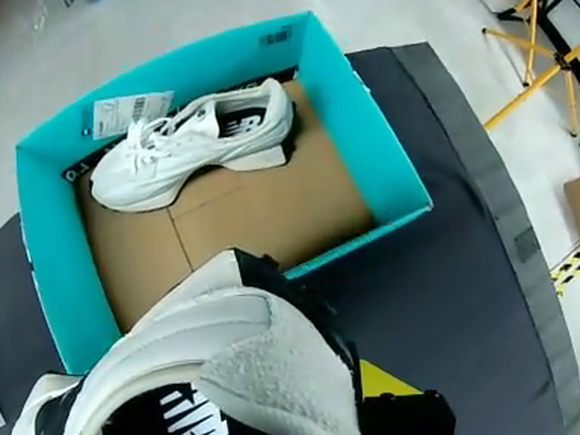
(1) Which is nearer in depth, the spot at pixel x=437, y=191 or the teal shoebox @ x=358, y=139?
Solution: teal shoebox @ x=358, y=139
